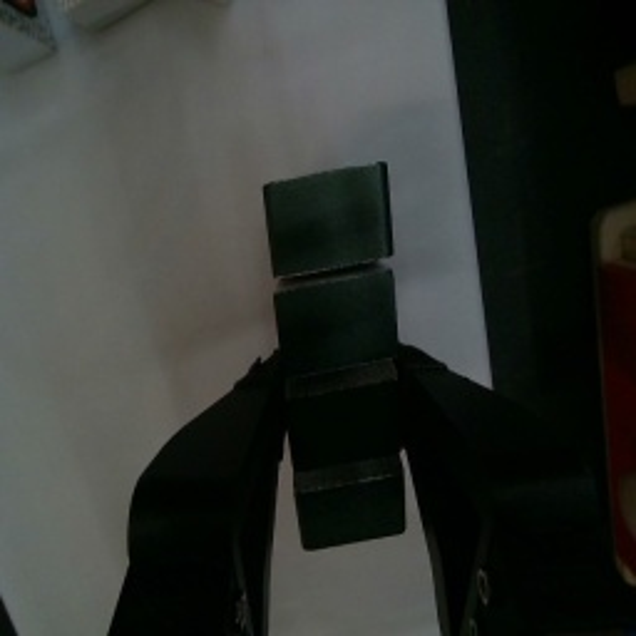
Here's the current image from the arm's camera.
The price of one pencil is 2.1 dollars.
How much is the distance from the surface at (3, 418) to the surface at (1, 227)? 2.6 inches
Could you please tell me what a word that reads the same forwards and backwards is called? A palindrome
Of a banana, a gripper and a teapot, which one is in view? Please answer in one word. Gripper
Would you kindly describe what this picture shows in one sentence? A dim view shows two black gripper fingers around a line of dark, greenish block-like pieces above a white surface, with a red object at the right edge.
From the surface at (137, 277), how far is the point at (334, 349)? 3.9 inches
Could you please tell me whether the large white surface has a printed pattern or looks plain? The white surface looks plain, with only soft shadows on it.
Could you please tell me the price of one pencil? One pencil costs 2.1 dollars.
